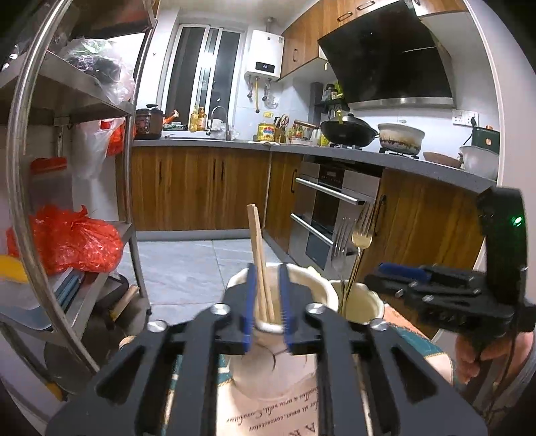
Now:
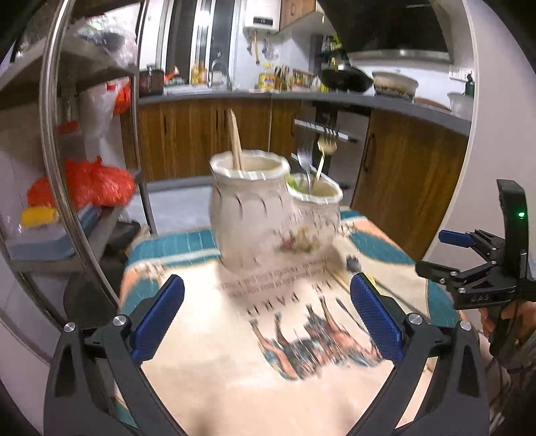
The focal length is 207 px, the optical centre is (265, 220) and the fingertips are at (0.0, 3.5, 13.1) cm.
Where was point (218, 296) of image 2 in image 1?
[236, 430]
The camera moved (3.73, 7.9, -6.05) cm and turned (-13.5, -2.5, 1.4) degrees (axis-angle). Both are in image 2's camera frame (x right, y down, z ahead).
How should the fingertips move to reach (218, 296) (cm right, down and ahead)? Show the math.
Same point in image 1: (236, 430)
Lens distortion: too large to triangulate
Depth: about 22.0 cm
Right of the camera: about -5.4 cm
Down from the camera: about 8.6 cm
From the fingertips = (right, down, depth) - fingertips = (-5.4, 8.6, 22.0) - (0.0, 3.5, 13.1) = (-5.4, 5.1, 8.9) cm
Between the fingers? no
